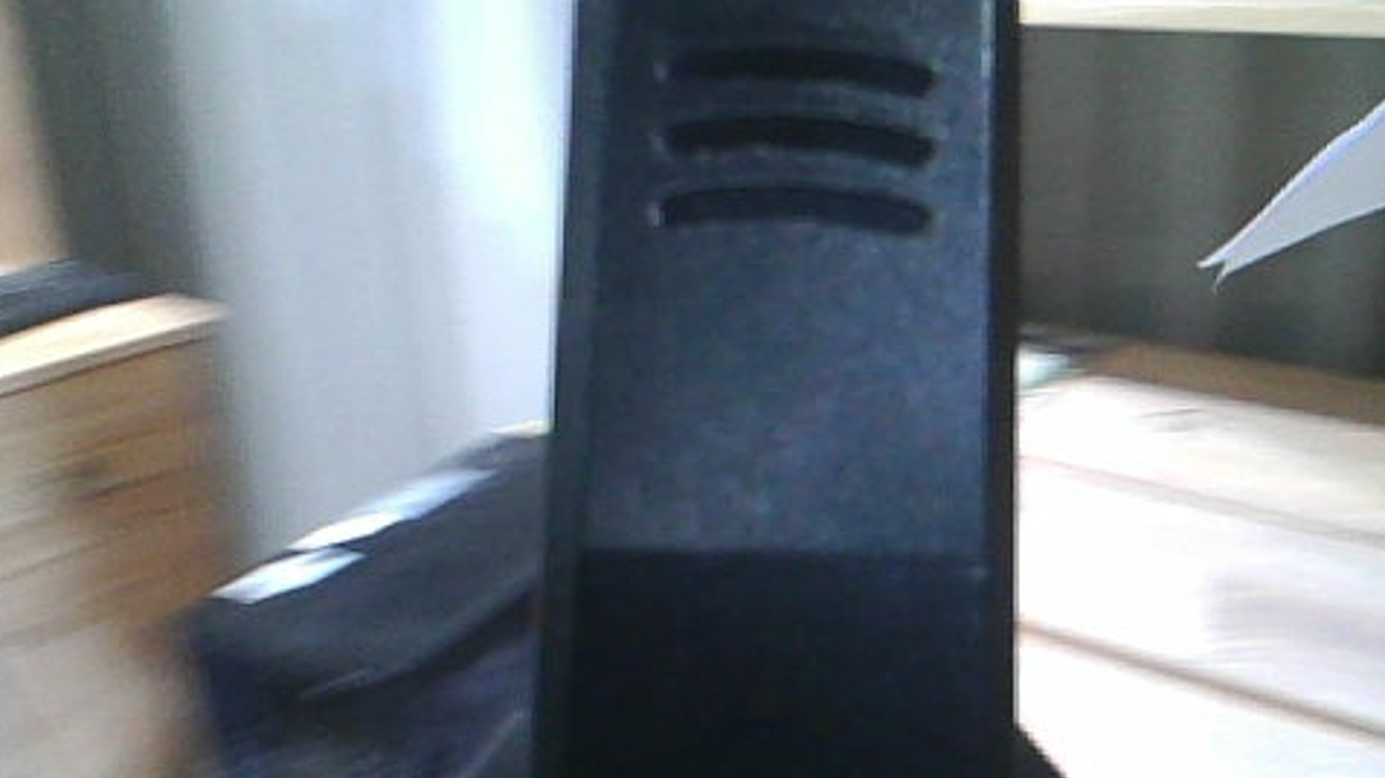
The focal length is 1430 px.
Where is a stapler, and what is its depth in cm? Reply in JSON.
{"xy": [776, 538], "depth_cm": 9.4}
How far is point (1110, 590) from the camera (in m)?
1.06
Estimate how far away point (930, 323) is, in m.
0.10
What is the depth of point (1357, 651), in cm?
99.0
